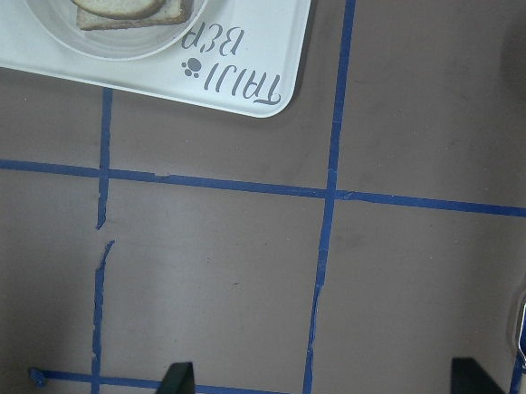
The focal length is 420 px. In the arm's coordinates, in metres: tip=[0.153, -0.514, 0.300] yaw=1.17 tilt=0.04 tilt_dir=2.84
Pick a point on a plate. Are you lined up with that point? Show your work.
Plate: pixel (125, 44)
Where the gripper would land: (301, 250)
Gap right in the picture ≈ -0.177 m
Gap up in the picture ≈ 0.221 m
Picture right, in the arm's axes = (cos(yaw), sin(yaw)) = (cos(1.17), sin(1.17)) = (0.390, 0.921)
Picture up, in the arm's axes = (-sin(yaw), cos(yaw)) = (-0.921, 0.390)
Move = gap right × picture right + gap up × picture up = -0.177 × (0.390, 0.921) + 0.221 × (-0.921, 0.390) = (-0.273, -0.077) m
Target = tip + move = (0.153, -0.514) + (-0.273, -0.077) = (-0.120, -0.591) m
Length of the move = √((-0.273)² + (-0.077)²) = 0.284 m
Lined up (within 0.02 m)? 0.284 ≥ 0.02, so no
